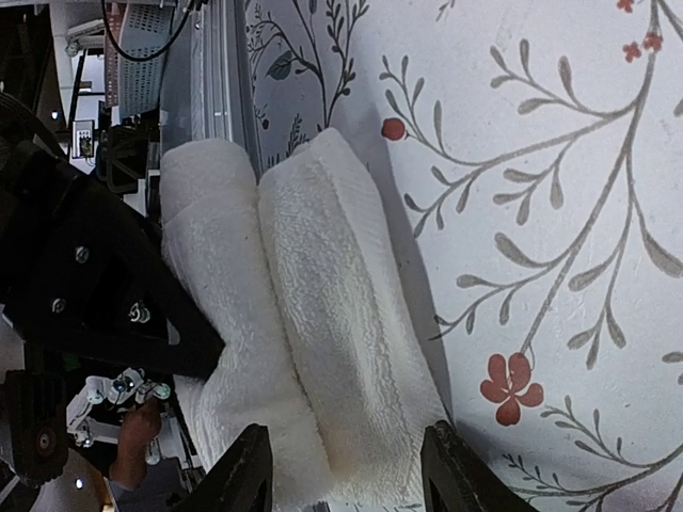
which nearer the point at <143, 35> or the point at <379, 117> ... the point at <379, 117>
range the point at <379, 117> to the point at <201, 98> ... 27 cm
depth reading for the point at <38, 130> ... 11 cm
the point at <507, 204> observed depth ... 7 cm
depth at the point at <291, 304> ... 12 cm
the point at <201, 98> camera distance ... 31 cm
